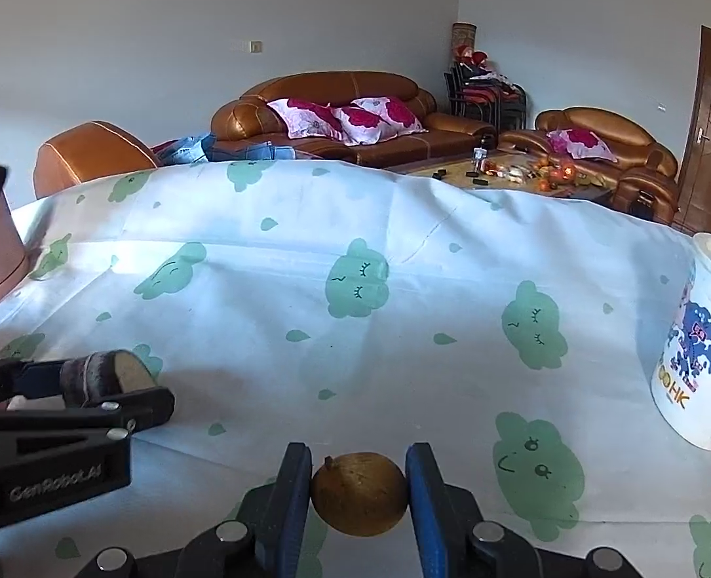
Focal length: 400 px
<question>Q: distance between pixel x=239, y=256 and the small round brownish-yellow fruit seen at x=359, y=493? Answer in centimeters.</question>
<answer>about 23.4 centimeters</answer>
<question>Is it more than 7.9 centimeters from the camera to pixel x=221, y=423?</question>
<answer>yes</answer>
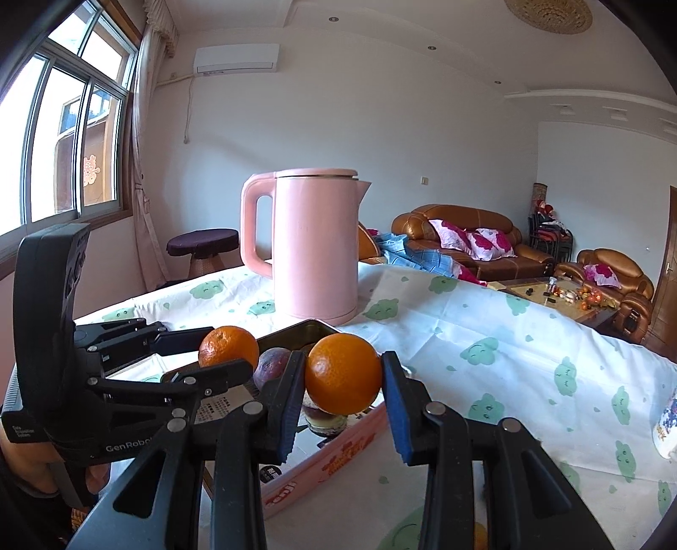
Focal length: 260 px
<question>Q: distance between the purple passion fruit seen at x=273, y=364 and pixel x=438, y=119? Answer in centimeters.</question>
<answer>about 328.6 centimeters</answer>
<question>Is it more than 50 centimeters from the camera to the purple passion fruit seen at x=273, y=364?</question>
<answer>no</answer>
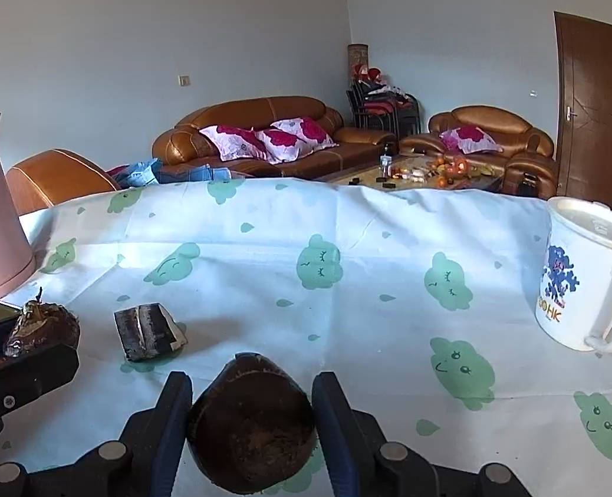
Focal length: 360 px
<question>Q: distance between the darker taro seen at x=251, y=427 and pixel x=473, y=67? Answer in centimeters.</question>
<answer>about 434.3 centimeters</answer>
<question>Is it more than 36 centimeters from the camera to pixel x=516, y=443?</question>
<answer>no</answer>
